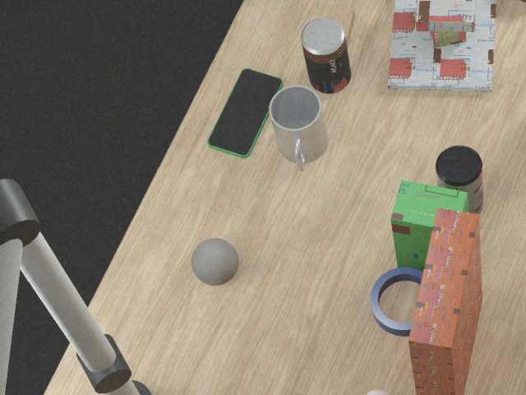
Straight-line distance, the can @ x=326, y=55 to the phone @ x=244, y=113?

About 0.18 m.

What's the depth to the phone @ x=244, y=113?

About 2.55 m.

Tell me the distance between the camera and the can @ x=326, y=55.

About 2.45 m.

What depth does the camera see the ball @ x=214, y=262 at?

About 2.37 m.

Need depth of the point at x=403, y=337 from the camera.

About 2.35 m.

